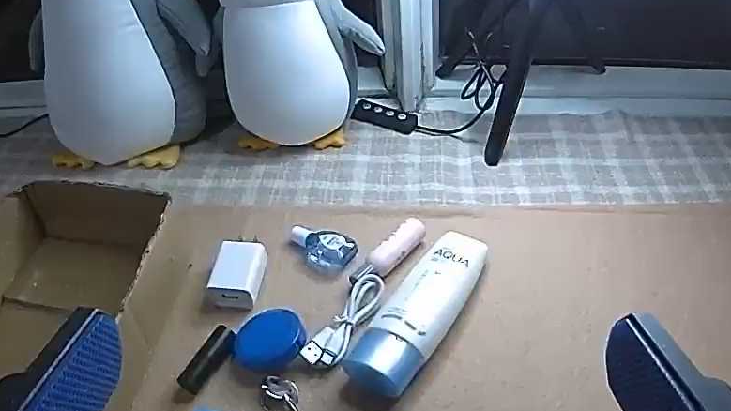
Can the hand, opened 9 cm, get around the small white bottle at (x=407, y=330)? Write 1 for yes and 0 for no.
1
hey which is further back, the cardboard box or the small white bottle at (x=407, y=330)
the cardboard box
